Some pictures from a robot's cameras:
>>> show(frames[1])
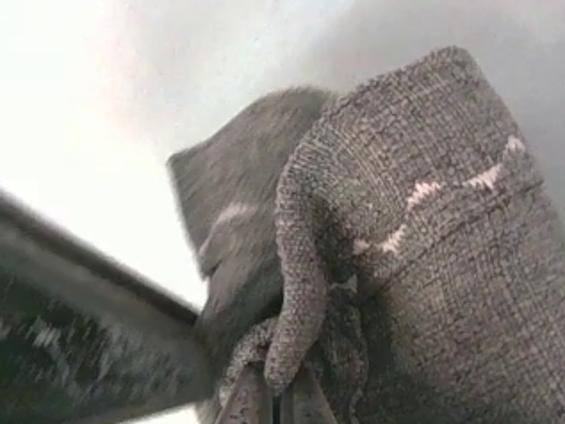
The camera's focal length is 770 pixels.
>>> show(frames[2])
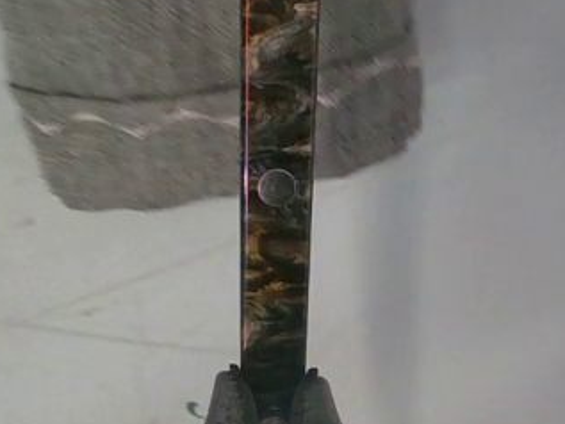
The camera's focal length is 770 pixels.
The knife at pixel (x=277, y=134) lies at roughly 12.3 cm from the camera.
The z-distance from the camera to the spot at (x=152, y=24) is 16.5 cm.
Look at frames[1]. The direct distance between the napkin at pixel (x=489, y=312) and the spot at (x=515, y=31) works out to 7.1 cm.
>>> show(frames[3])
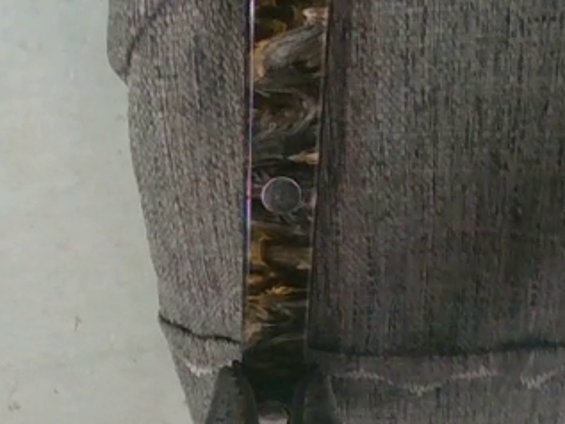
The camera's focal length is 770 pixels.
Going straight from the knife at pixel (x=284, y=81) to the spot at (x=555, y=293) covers 6.2 cm.
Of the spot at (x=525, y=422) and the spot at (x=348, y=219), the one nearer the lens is the spot at (x=348, y=219).
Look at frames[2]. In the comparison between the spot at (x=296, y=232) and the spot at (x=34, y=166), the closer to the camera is the spot at (x=296, y=232).
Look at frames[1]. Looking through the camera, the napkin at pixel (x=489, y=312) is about 11.9 cm away.
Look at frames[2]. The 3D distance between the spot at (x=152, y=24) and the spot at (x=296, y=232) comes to 6.3 cm.
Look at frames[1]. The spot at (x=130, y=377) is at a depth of 13.4 cm.
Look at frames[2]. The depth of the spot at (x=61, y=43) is 16.7 cm.
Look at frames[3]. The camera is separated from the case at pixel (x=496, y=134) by 12.1 cm.
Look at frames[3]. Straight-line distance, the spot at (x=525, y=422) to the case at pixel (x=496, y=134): 6.2 cm.
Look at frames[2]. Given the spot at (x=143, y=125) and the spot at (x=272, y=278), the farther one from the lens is the spot at (x=143, y=125).
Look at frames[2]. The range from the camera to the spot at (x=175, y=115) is 17.6 cm.
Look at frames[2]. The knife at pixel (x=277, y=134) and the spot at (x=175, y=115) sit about 5.8 cm from each other.
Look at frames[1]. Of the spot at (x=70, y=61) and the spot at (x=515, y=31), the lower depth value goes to the spot at (x=515, y=31).
